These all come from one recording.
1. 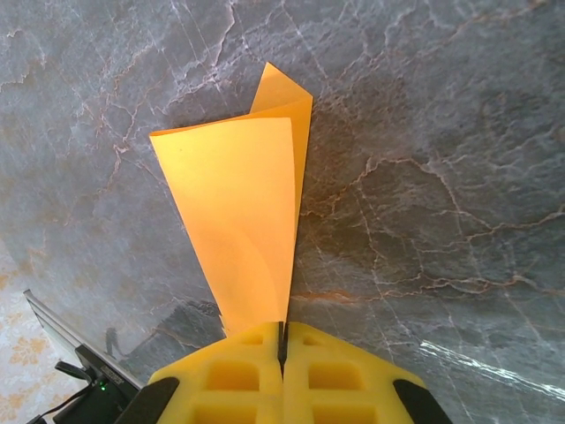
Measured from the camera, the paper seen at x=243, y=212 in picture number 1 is 12.7 cm away.
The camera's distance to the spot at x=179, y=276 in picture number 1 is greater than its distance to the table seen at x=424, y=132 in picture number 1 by 10.9 cm.
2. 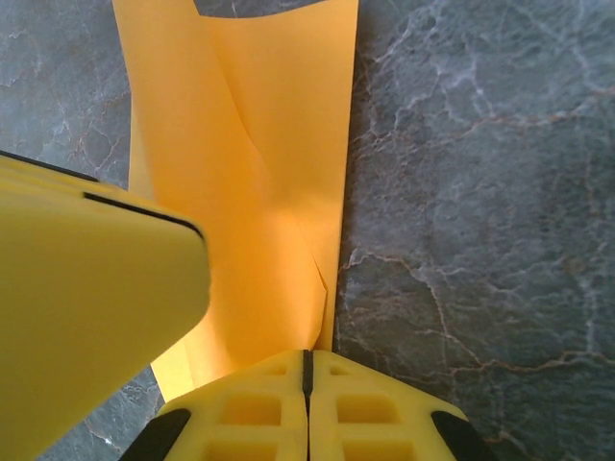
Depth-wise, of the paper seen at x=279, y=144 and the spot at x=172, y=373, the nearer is the paper seen at x=279, y=144.
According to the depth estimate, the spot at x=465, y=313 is 7.1 cm from the camera.
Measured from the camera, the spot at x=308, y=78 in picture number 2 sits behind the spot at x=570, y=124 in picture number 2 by 2.5 cm.
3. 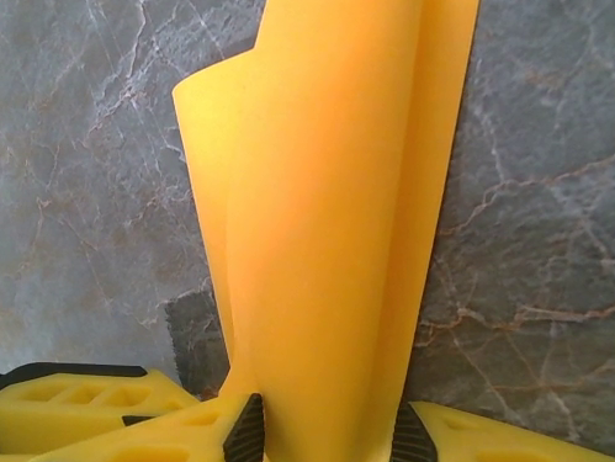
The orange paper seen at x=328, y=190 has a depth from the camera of 7.9 cm.
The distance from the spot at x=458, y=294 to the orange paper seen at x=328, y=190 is 2.7 cm.
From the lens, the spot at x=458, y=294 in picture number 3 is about 7.8 cm away.
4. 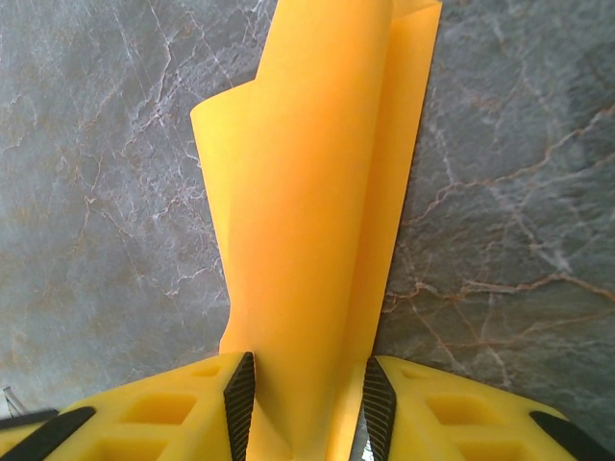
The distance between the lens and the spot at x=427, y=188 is 7.3 cm.
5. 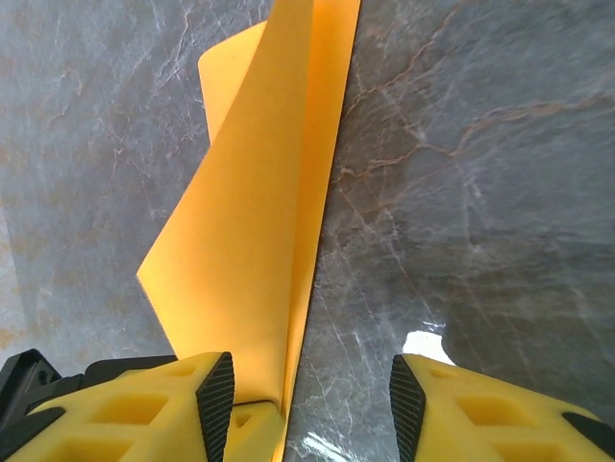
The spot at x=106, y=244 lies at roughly 26.2 cm from the camera.
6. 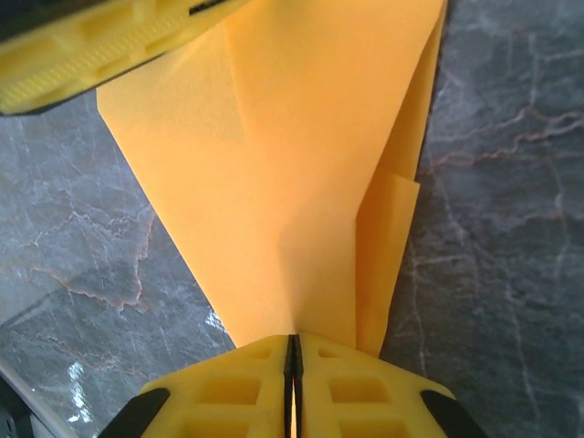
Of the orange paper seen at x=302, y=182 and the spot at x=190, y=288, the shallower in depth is the orange paper seen at x=302, y=182.
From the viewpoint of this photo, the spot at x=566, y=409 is 6.3 cm away.
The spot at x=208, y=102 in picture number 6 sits 8.8 cm from the camera.
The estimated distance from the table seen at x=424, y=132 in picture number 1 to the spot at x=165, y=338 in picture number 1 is 23.1 cm.
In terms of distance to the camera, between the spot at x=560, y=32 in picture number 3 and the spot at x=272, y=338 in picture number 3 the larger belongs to the spot at x=272, y=338 in picture number 3.
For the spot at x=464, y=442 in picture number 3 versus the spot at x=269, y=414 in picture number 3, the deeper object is the spot at x=269, y=414 in picture number 3.
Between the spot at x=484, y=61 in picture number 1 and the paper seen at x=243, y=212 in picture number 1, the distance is 8.7 cm.
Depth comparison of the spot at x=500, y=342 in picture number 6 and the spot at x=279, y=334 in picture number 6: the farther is the spot at x=279, y=334 in picture number 6.
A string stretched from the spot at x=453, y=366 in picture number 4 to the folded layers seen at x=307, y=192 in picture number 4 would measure 4.8 cm.
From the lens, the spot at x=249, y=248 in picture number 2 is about 9.7 cm away.
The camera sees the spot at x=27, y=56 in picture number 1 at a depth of 19.0 cm.
